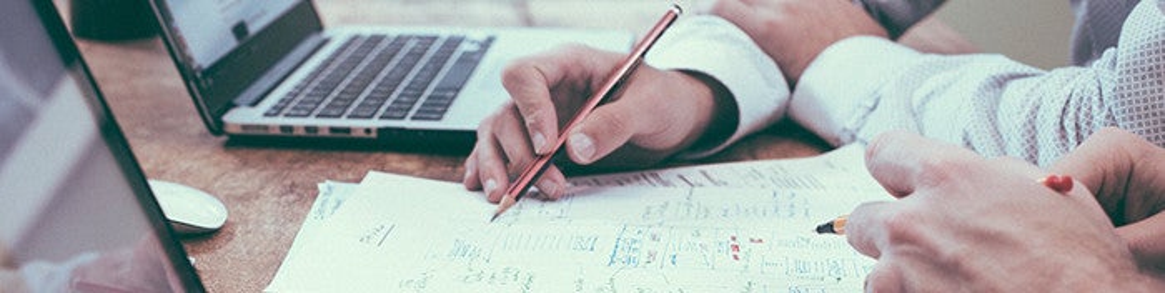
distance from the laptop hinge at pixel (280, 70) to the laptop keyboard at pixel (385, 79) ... 88 millimetres
